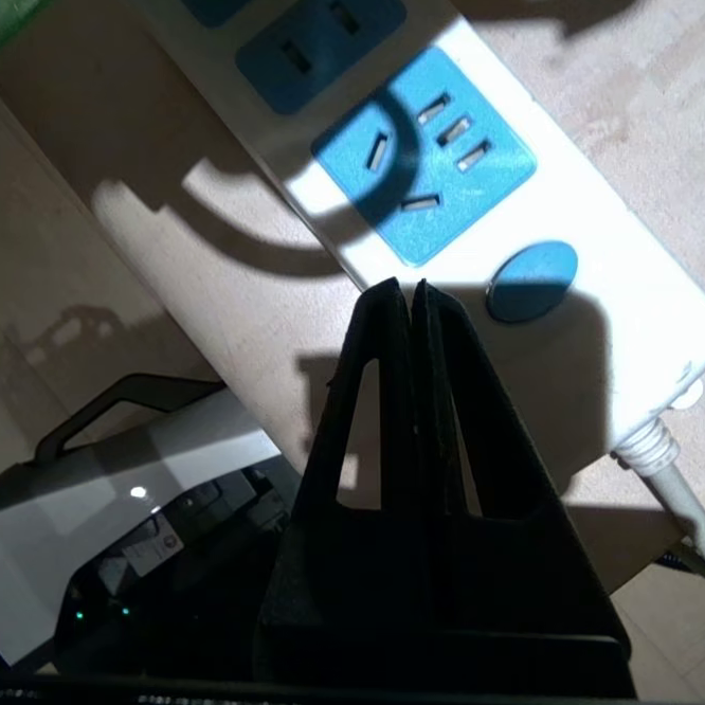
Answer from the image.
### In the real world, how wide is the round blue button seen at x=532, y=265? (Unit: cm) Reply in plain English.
A gripper closing on the round blue button seen at x=532, y=265 needs an opening of about 1.3 cm.

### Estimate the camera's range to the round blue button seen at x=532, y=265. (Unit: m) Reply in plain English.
The depth of the round blue button seen at x=532, y=265 is 0.134 m.

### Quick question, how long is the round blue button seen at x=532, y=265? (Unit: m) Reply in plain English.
The maximum extent of the round blue button seen at x=532, y=265 is roughly 0.020 m.

